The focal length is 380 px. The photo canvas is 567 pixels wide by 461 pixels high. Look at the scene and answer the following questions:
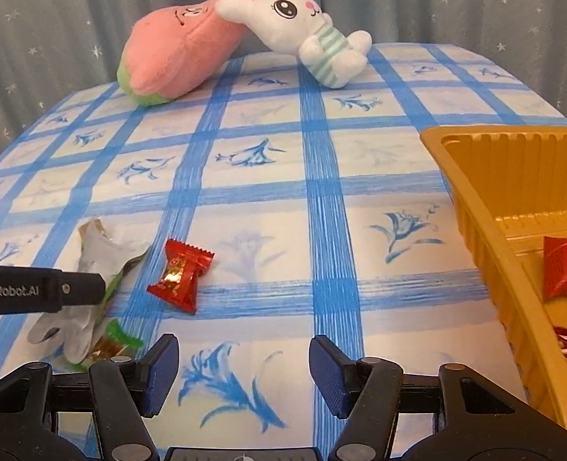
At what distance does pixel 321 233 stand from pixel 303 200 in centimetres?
4.1

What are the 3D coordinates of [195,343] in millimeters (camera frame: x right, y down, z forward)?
(-50, 64, 208)

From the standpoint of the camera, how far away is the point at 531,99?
41.1cm

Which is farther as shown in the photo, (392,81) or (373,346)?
(392,81)

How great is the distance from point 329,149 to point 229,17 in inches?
8.48

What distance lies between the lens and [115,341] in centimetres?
19.7

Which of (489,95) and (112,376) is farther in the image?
(489,95)

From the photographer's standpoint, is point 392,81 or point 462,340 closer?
point 462,340

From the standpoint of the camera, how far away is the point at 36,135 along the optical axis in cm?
50.6

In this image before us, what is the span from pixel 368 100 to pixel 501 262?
31.9cm

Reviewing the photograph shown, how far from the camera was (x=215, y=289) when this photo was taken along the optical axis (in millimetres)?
238

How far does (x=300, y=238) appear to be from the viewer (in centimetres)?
26.4

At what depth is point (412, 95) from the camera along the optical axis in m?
0.430

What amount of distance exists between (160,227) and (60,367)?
133 mm

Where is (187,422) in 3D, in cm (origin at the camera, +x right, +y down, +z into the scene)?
(-4.6, 9.6, 17.2)

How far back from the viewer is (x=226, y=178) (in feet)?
1.078

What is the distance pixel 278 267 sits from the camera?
0.247 metres

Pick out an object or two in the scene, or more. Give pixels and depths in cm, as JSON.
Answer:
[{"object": "orange tray", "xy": [480, 204], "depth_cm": 17.7}, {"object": "small green-ended candy", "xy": [114, 343], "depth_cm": 19.5}, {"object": "red candy", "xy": [180, 276], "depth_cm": 22.7}]
